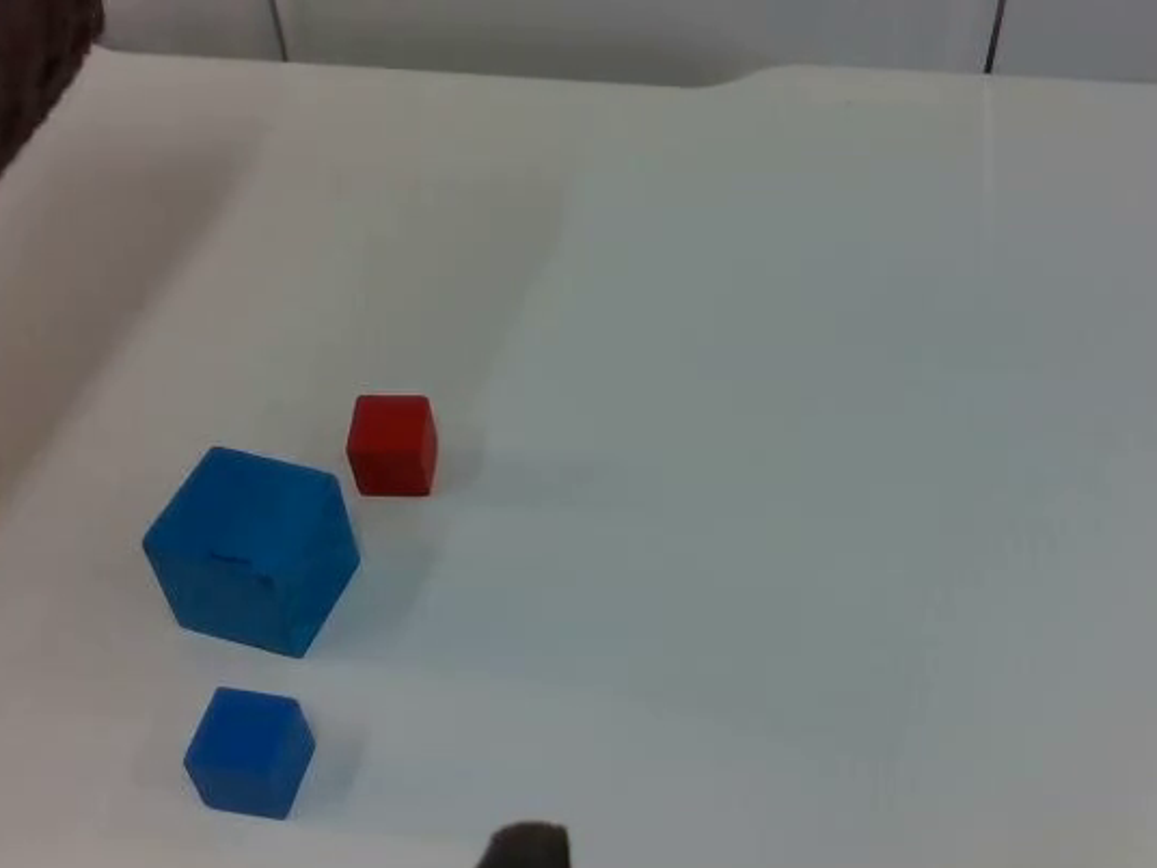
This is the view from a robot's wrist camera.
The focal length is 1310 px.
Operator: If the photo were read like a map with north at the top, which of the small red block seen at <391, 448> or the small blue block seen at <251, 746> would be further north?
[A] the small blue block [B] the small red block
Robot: [B] the small red block
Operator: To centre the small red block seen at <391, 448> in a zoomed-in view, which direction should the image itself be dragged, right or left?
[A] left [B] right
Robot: [B] right
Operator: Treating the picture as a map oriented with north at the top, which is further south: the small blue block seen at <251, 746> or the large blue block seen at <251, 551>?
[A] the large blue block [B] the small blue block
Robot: [B] the small blue block
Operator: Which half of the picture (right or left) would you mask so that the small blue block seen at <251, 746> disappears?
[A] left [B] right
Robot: [A] left
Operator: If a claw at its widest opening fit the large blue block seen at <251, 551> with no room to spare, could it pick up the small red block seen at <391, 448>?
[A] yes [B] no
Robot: [A] yes
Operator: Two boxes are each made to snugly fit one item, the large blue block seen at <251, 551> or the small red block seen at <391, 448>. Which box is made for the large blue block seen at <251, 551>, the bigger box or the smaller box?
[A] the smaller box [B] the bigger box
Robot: [B] the bigger box
